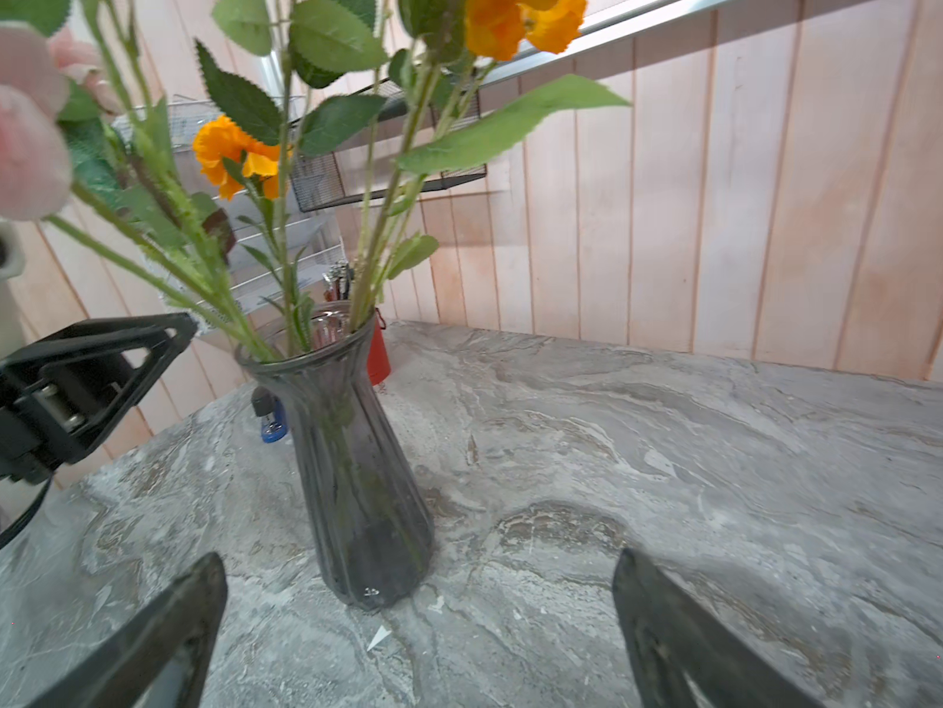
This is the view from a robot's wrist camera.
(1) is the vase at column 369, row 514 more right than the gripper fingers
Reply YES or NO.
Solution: NO
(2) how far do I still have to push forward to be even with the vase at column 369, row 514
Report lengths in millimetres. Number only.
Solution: 147
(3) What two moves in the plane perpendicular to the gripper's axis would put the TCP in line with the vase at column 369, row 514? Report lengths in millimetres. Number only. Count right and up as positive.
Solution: (-41, -144)
